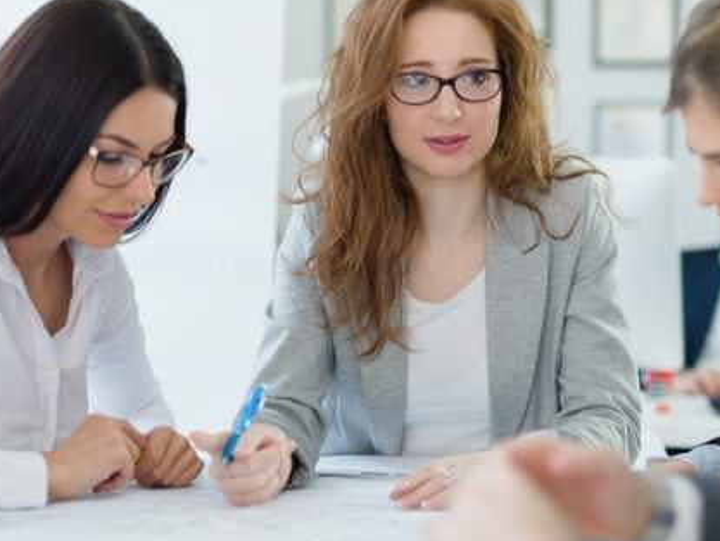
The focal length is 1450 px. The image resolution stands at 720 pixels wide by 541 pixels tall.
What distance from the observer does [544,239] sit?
2.14 m

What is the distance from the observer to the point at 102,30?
72.6 inches

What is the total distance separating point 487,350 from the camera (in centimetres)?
210

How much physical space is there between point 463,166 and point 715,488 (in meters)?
1.04

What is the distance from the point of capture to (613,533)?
1083 mm

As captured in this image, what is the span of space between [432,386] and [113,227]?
1.77ft

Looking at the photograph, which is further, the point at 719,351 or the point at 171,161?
the point at 719,351

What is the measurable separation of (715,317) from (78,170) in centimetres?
283

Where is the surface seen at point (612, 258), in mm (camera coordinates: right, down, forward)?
(375, -18, 2167)

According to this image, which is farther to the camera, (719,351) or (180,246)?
(719,351)

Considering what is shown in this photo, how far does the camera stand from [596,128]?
20.1 feet

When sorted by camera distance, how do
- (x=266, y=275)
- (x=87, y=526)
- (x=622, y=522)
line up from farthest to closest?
(x=266, y=275)
(x=87, y=526)
(x=622, y=522)

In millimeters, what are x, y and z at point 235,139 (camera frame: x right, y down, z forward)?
(-267, -281, 3098)

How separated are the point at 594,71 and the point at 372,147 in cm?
415

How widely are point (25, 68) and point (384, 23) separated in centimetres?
54

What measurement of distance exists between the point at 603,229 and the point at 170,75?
0.70 meters

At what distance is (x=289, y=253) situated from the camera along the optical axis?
7.05ft

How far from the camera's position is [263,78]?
311 cm

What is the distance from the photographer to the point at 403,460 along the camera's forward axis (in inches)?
80.8

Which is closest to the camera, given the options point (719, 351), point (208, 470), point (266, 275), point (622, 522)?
point (622, 522)

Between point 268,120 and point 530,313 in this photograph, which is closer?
point 530,313

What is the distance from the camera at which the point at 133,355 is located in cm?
214

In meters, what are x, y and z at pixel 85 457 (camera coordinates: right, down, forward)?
(-0.31, 0.21, 1.64)
